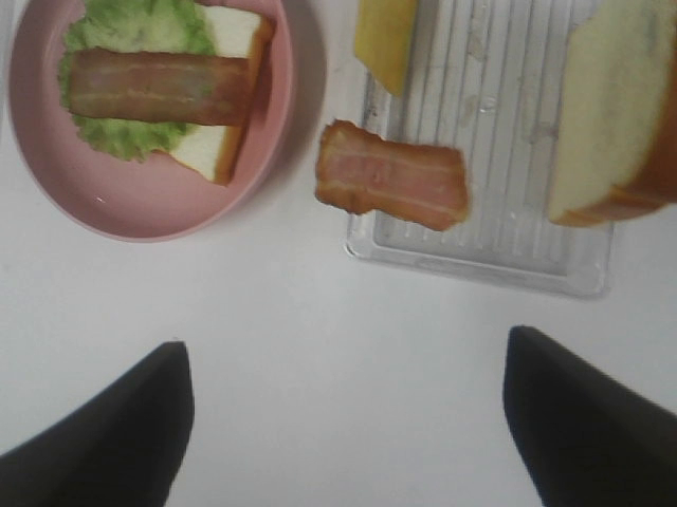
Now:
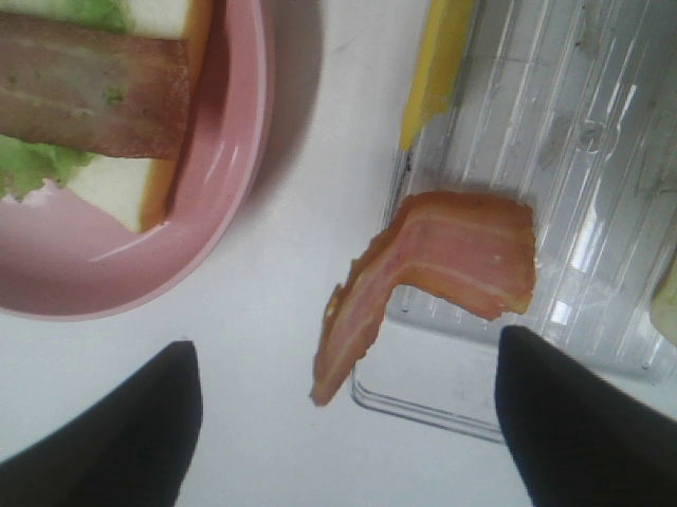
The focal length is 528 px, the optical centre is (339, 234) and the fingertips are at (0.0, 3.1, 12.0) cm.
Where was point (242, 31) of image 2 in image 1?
[280, 58]
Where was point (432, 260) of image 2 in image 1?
[400, 193]
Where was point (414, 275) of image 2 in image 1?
[390, 204]
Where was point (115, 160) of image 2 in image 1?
[203, 131]
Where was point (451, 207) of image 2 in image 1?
[408, 154]
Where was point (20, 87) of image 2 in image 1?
[152, 91]
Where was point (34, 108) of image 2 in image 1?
[159, 101]
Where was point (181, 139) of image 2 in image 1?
[243, 117]
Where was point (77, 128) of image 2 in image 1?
[184, 109]
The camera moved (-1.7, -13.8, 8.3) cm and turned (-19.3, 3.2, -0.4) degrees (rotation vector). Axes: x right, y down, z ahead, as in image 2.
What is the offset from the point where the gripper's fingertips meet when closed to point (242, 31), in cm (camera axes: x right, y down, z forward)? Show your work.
Same point in image 1: (280, 58)
Lens distortion: small
Corrected for the turn = (280, 58) rotated by (19.3, -3.2, 0.4) degrees = (237, -178)
Parallax in y = -178 − 31 = -209 px
Pixels from centre = -178 − 234 = -412 px
Depth = (focal length × move down − pixels from centre × move ahead) / parallax = (528 × (-13.8) − (-412) × 8.3) / (-209) = (-7286.4 − (-3419.6)) / (-209) = -3866.8 / (-209) = 18.5 cm
Right of the camera = (x − centre x) × depth / focal length = (242 − 339) × 18.5 / 528 = -3.4 cm
Down from the camera = (y − centre y) × depth / focal length = (31 − 234) × 18.5 / 528 = -7.1 cm
Offset = (right, down, depth) − fingertips = (-3.4, -7.1, 18.5) − (0.0, 3.1, 12.0) = (-3.4, -10.2, 6.5) cm
Between the fingers? no
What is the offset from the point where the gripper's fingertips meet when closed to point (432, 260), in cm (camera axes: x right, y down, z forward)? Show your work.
Same point in image 1: (400, 193)
Lens distortion: small
Corrected for the turn = (400, 193) rotated by (19.3, -3.2, 0.4) degrees = (375, 3)
Parallax in y = 3 − 260 = -257 px
Pixels from centre = 3 − 234 = -231 px
Depth = (focal length × move down − pixels from centre × move ahead) / parallax = (528 × (-13.8) − (-231) × 8.3) / (-257) = (-7286.4 − (-1917.3)) / (-257) = -5369.1 / (-257) = 20.9 cm
Right of the camera = (x − centre x) × depth / focal length = (432 − 339) × 20.9 / 528 = 3.7 cm
Down from the camera = (y − centre y) × depth / focal length = (260 − 234) × 20.9 / 528 = 1.0 cm
Offset = (right, down, depth) − fingertips = (3.7, 1.0, 20.9) − (0.0, 3.1, 12.0) = (3.7, -2.1, 8.9) cm
Between the fingers? no
